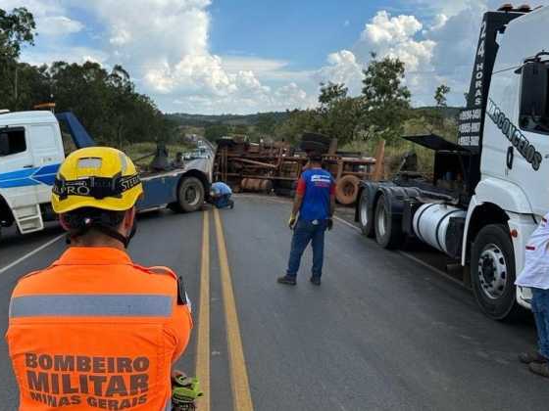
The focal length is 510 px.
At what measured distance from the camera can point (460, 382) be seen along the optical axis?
4.20 meters

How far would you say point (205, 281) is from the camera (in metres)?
6.94

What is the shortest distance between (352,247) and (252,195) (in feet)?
33.7

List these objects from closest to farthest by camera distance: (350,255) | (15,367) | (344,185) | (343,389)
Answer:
(15,367)
(343,389)
(350,255)
(344,185)

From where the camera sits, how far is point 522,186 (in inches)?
213

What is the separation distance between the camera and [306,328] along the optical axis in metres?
5.28

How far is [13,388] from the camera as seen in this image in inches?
152

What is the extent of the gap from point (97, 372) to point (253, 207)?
14.4m

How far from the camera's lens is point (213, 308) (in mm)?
5761

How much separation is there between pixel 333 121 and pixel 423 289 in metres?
31.1

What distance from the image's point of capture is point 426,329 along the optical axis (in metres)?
5.42

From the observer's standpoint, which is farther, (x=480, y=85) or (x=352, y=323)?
(x=480, y=85)

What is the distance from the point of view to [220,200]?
15.8 metres

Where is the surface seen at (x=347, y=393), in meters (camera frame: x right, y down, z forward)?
(0.55, 1.42, 3.89)

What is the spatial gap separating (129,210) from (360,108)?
116 feet

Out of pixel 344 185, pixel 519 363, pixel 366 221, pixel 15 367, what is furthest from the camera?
pixel 344 185

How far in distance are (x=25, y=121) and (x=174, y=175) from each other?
15.0 ft

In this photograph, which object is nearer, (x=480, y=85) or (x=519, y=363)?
(x=519, y=363)

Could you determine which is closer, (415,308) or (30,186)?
(415,308)

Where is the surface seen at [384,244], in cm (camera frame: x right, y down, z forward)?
(208, 73, 979)

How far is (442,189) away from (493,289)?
112 inches

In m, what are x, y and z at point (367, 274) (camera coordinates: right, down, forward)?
(1.38, 1.04, 7.74)

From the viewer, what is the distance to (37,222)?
408 inches
